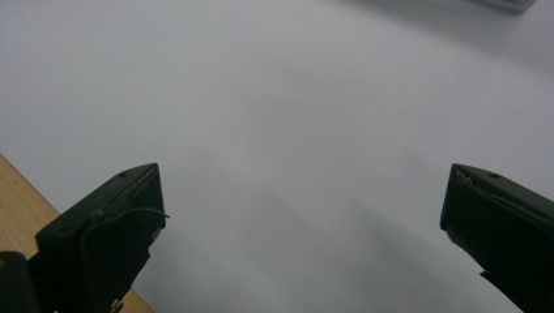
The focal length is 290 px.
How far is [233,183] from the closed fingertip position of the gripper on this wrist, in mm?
41

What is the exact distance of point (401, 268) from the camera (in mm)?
119

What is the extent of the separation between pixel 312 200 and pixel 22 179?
0.15m

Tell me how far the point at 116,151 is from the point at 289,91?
0.10m

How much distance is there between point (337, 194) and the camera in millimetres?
133

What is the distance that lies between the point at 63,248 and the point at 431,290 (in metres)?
0.13

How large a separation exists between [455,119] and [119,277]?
16.1 centimetres

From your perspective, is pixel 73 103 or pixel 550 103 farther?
pixel 73 103

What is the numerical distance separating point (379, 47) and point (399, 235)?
111 millimetres

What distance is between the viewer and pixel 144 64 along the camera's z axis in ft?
0.58

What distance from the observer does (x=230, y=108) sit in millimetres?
159

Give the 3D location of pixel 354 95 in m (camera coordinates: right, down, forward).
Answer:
(0.043, -0.033, 0.157)

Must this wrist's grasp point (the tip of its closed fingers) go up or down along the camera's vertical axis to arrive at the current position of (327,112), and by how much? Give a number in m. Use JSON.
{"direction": "up", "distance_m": 0.030}

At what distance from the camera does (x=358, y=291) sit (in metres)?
0.12

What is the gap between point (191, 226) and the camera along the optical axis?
13.2 centimetres

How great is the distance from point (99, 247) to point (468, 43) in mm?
206

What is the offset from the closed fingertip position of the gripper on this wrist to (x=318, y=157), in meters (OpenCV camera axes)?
(0.012, -0.006, 0.030)

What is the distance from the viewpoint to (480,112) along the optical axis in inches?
5.84

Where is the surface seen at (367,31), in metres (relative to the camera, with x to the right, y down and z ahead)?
(0.057, -0.078, 0.177)

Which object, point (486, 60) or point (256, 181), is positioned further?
point (486, 60)

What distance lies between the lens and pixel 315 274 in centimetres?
12.0

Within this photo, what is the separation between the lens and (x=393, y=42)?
6.79 inches

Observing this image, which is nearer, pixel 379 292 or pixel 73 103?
pixel 379 292

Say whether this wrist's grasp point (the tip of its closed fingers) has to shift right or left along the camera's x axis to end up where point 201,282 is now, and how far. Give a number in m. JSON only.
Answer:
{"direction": "left", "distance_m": 0.041}

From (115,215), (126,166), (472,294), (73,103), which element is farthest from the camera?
(73,103)

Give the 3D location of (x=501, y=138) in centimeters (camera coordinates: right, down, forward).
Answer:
(11.3, -0.9, 14.1)

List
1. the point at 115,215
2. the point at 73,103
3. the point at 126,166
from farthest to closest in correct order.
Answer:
1. the point at 73,103
2. the point at 126,166
3. the point at 115,215
